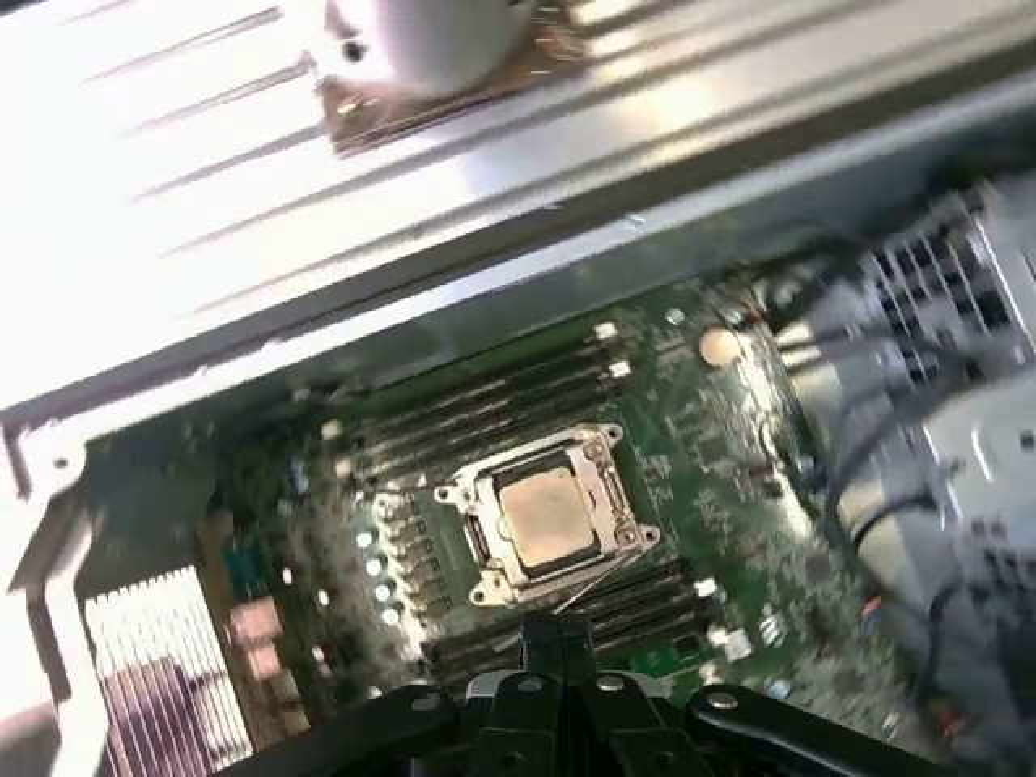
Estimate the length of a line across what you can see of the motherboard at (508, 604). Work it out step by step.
Actual size ~ 27.6 cm
Edges: (292, 672), (810, 511)
Size in the image = sqrt((810 - 292)**2 + (672 - 511)**2) = 542 px
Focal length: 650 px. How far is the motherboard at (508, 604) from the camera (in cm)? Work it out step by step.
Distance from the camera = focal length * actual size / size in the image = 650 * 27.6 / 542 = 33.1 cm
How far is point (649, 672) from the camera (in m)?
0.316
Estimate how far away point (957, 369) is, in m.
0.274
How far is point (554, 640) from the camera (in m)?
0.141
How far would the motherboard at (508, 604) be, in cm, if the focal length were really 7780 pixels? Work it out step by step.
Distance from the camera = focal length * actual size / size in the image = 7780 * 27.6 / 542 = 396.2 cm
